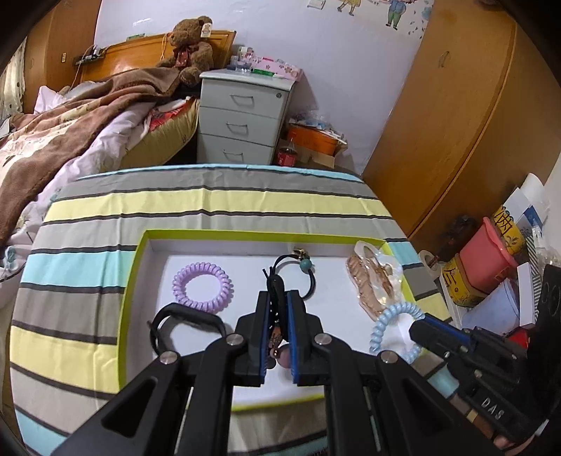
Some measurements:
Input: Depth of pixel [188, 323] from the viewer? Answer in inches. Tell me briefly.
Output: Close to 6.5 in.
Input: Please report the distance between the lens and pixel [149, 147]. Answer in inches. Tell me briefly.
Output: Somewhere near 24.9 in.
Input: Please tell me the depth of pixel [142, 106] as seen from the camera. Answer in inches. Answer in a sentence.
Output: Pixel [142, 106] sits about 22.8 in away.
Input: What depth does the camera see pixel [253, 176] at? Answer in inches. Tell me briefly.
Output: About 12.9 in.
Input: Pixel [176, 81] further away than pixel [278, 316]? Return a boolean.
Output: True
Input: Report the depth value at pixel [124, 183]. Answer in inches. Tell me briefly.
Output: 10.0 in.
